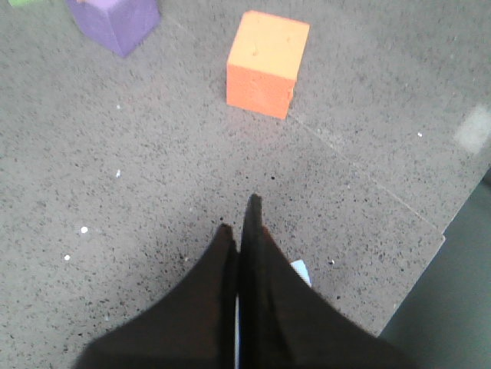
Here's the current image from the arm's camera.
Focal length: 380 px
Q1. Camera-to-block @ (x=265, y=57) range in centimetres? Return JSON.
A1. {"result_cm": 31.7}

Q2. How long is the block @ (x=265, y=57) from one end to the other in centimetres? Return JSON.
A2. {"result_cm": 8.5}

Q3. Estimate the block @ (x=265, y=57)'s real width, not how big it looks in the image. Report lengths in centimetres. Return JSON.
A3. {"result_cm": 5.8}

